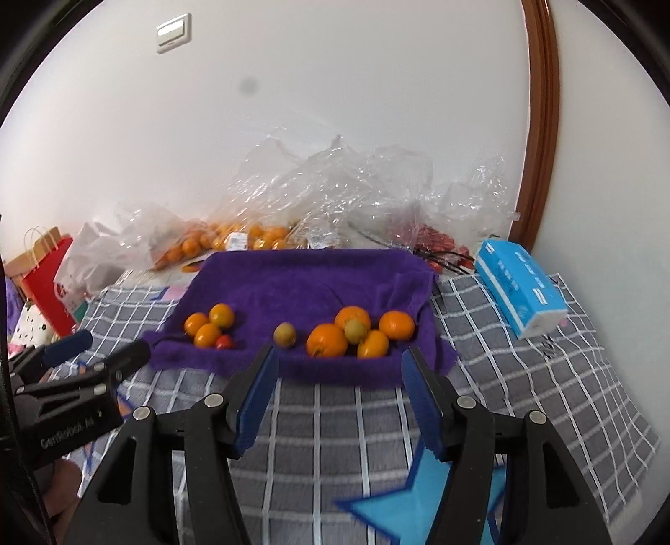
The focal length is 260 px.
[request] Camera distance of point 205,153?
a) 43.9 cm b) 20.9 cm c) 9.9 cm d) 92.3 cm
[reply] a)
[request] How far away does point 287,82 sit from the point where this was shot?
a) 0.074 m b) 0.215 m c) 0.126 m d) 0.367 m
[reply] d)
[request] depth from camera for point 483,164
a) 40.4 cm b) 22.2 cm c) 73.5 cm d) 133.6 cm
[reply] a)
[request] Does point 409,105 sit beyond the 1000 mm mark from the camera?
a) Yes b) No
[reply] b)
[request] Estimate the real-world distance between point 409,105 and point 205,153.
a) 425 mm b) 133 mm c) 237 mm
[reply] a)
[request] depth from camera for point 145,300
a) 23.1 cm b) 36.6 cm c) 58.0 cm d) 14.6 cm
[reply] b)
